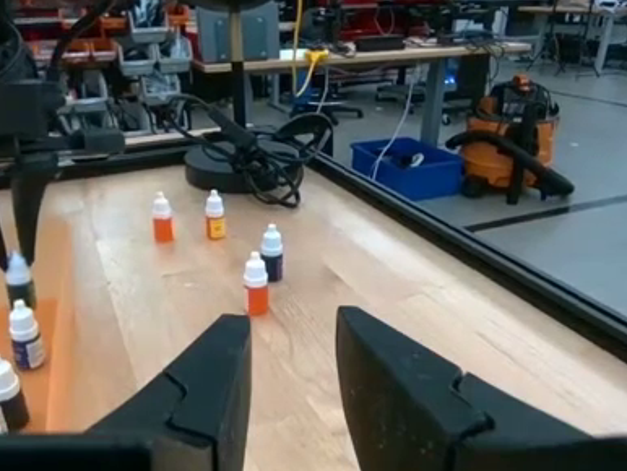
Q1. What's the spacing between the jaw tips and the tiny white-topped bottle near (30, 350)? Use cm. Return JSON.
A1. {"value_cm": 28.6}

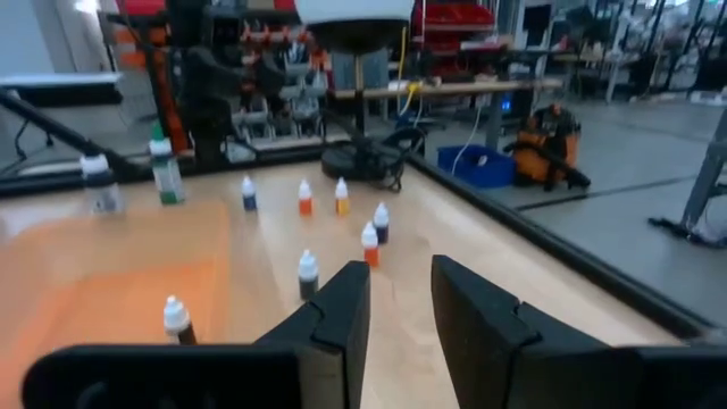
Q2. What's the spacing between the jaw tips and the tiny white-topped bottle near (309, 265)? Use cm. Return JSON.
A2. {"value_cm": 23.8}

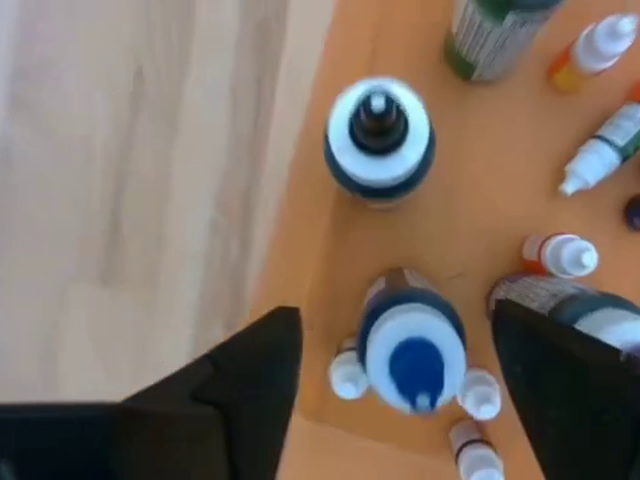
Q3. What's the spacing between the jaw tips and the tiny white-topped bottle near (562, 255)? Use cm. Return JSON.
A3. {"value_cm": 8.7}

